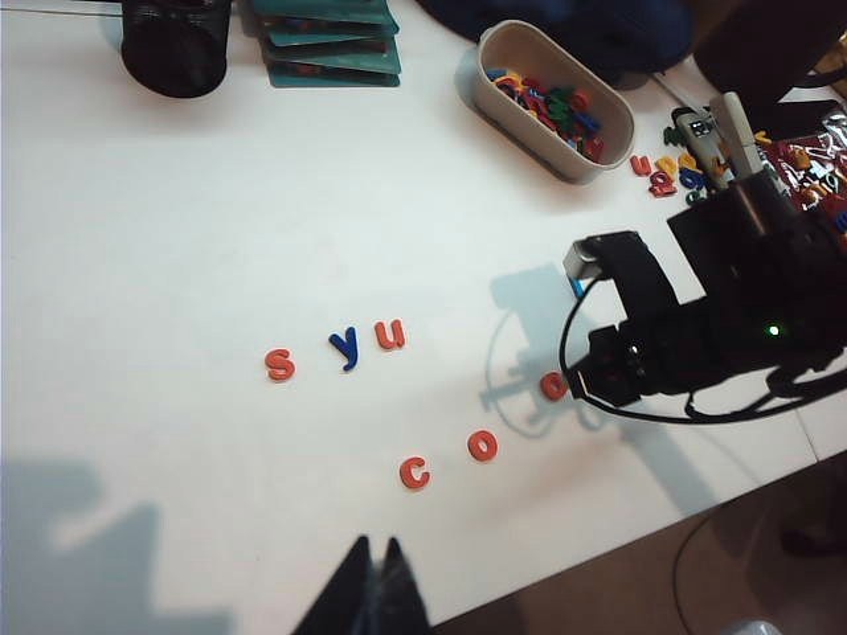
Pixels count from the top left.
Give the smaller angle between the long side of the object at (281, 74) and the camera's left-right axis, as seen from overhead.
17°.
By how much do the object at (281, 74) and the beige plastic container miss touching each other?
7.1 centimetres.
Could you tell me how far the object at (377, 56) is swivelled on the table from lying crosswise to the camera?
15°.
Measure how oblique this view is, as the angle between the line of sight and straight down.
29°.
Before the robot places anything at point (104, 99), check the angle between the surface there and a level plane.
0°.
